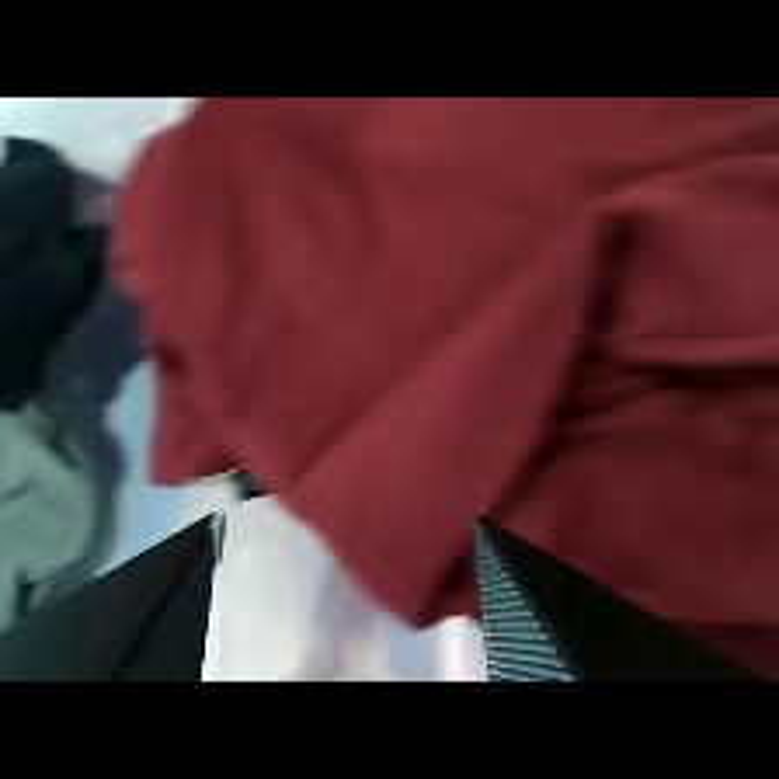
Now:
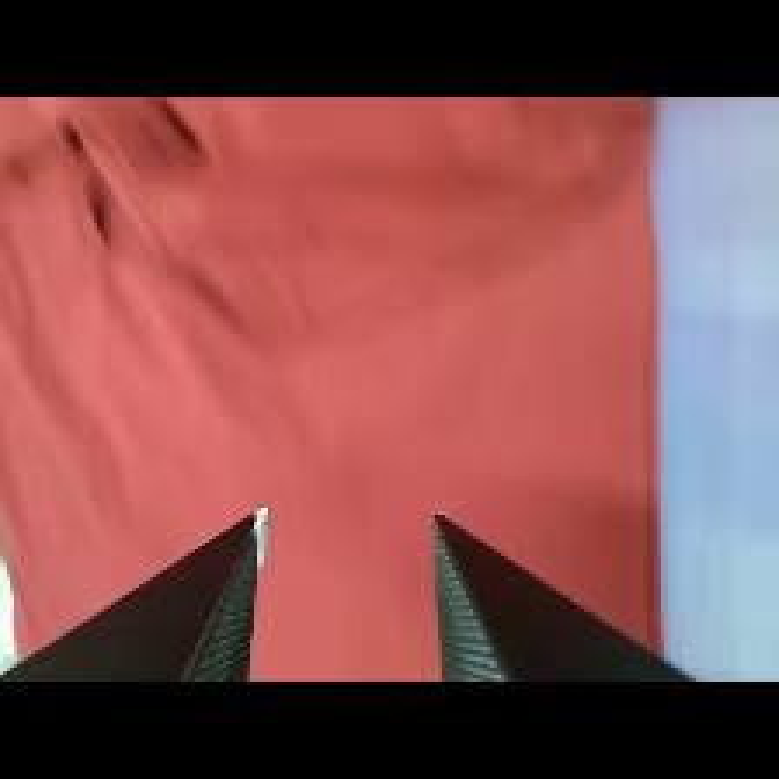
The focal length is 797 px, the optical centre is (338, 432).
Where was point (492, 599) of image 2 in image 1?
on the gripper
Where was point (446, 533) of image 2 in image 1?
on the gripper
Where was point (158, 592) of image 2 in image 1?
on the gripper
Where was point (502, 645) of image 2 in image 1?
on the gripper
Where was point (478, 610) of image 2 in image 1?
on the gripper
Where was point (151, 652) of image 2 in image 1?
on the gripper
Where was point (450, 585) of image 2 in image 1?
on the gripper
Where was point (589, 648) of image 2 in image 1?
on the gripper
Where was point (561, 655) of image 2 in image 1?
on the gripper
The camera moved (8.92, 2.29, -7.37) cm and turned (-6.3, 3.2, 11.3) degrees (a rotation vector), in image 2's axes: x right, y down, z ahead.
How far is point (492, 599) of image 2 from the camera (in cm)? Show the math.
In image 1: it moves with the camera, so can't triangulate
Depth by eye ≈ 12.5 cm
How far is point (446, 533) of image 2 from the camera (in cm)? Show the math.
In image 1: it moves with the camera, so can't triangulate
Depth by eye ≈ 15.5 cm
